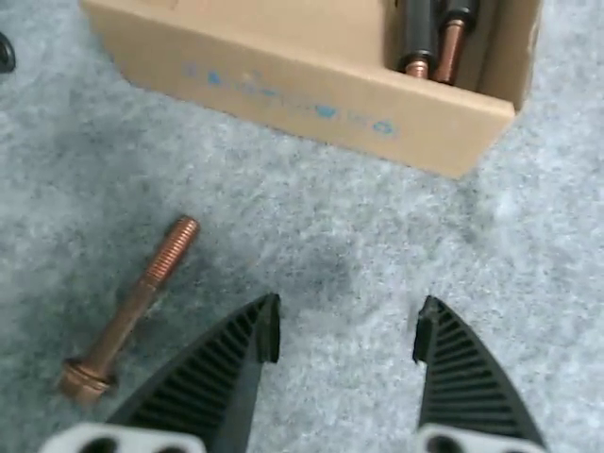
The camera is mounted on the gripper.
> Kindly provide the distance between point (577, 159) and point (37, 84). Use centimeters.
23.9
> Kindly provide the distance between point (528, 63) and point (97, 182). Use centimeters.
16.7
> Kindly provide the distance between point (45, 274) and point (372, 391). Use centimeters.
13.2
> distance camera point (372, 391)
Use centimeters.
15.5
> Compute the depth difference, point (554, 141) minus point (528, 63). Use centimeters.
4.7
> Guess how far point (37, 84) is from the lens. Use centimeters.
18.9
